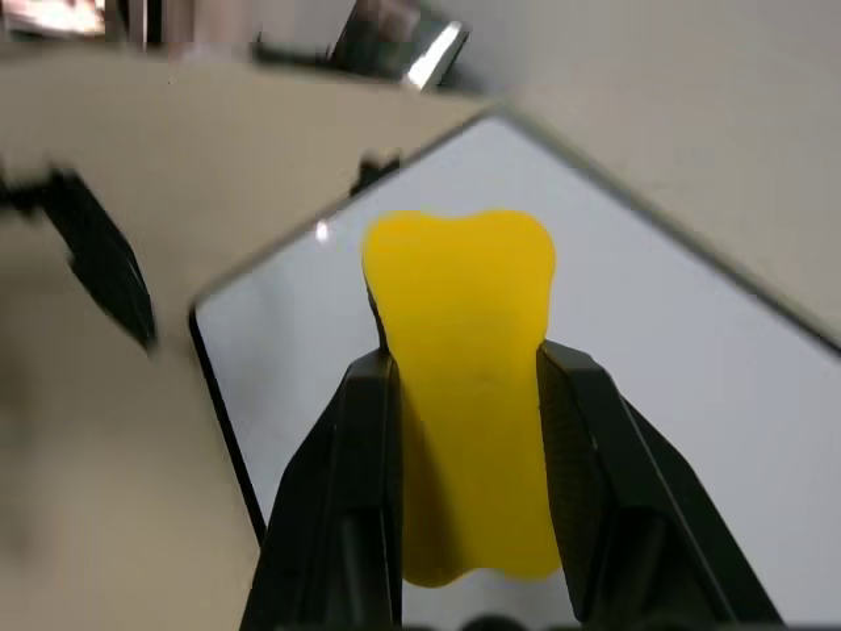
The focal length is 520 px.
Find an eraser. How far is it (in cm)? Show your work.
Pixel: (461, 381)
Edge pixels: (456, 217), (483, 567)
Apparent span = √((483 − 456)² + (567 − 217)²) = 351 px
True span ≈ 6.5 cm
Distance from the camera = focal length × true span ÷ apparent span = 520 × 6.5 ÷ 351 = 9.6 cm
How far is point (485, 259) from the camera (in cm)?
9.9
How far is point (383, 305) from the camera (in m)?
0.097
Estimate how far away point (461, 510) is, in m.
0.091
